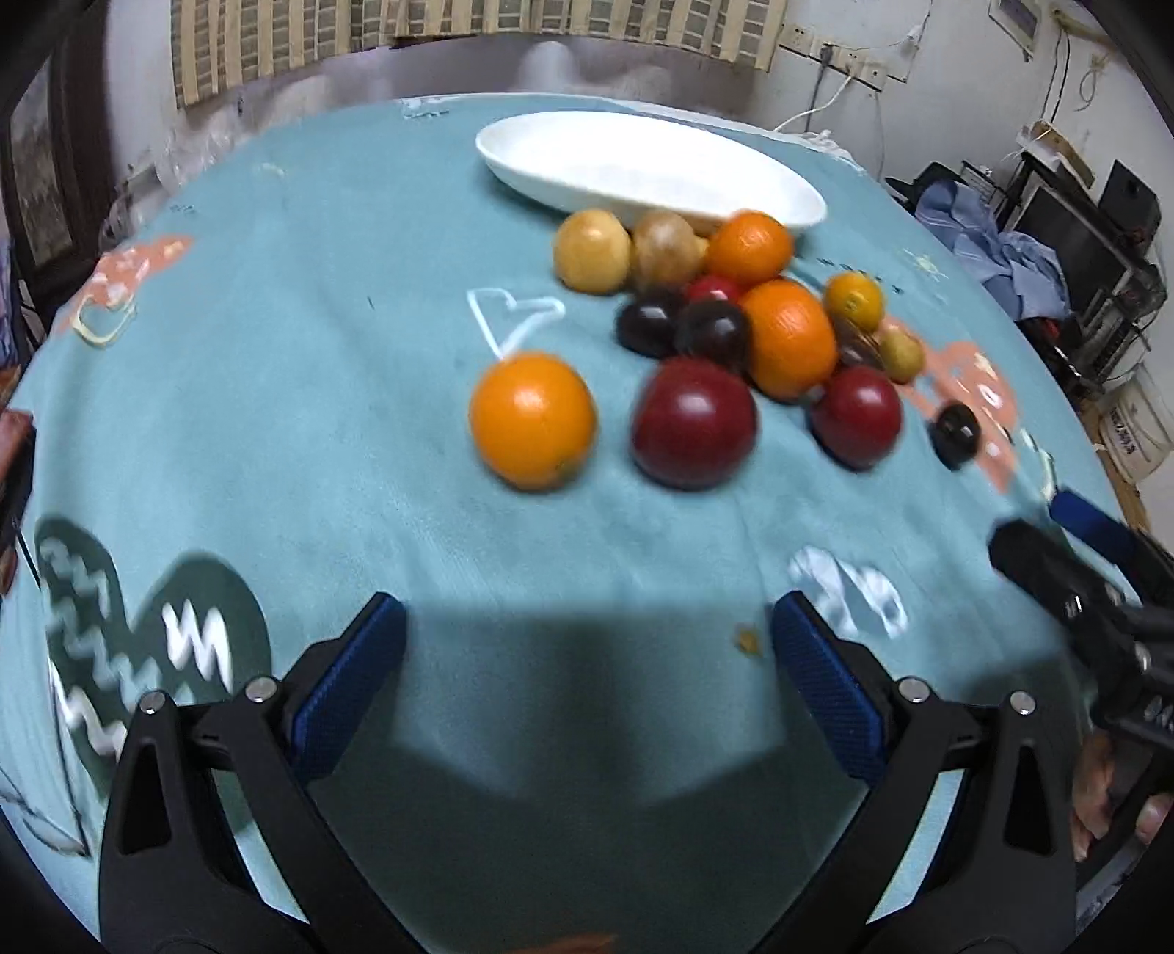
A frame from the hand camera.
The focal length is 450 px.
Moving the white oval plate located at [625, 164] so it sits at the small orange fruit located at [532, 412]: farther from the camera, or closer to the camera?
Closer.

Can you tell me if the small orange fruit located at [532, 412] is narrow enough for a gripper that opens to 1 centimetre? (yes/no)
No.

